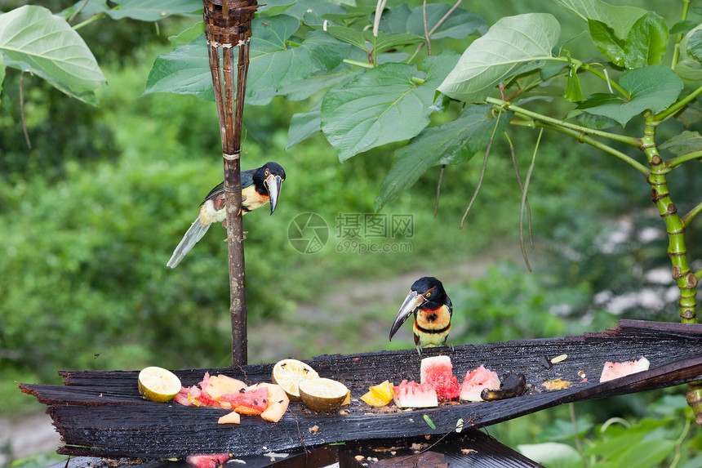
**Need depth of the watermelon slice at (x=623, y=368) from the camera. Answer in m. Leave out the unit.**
1.61

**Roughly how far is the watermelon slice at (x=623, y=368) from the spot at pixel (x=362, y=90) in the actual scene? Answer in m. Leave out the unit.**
0.63

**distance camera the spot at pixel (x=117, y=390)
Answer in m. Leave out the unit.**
1.56

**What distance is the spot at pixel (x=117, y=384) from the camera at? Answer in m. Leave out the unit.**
1.57

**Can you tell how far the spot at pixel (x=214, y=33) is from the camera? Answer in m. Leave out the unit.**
1.48

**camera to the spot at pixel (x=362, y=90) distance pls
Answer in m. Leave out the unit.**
1.54

